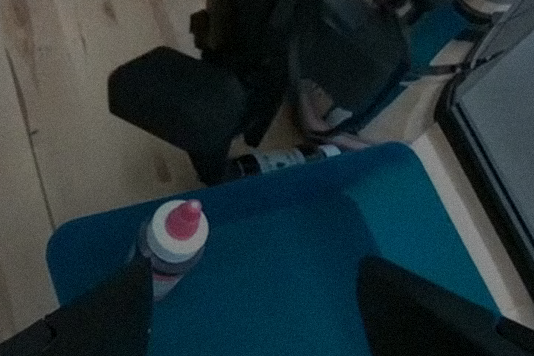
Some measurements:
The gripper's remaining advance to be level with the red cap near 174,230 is 4 in.
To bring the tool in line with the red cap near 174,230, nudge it left.
